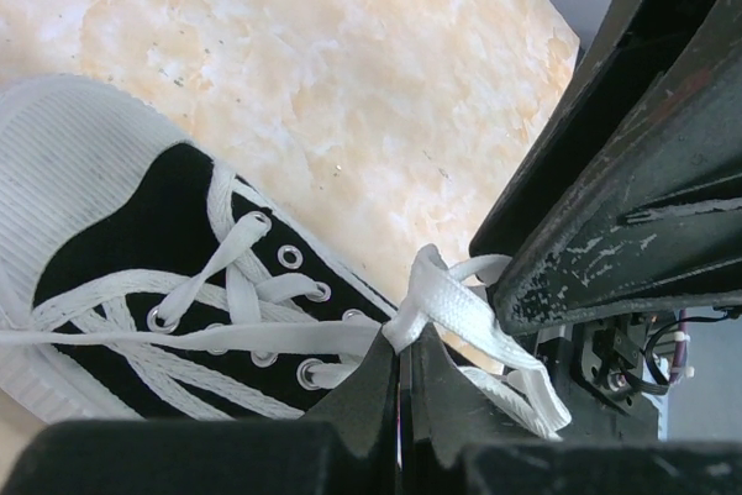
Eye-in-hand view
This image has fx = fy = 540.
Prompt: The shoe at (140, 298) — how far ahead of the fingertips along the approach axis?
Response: ~0.8 cm

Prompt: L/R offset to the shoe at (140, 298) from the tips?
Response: 7.6 cm to the left

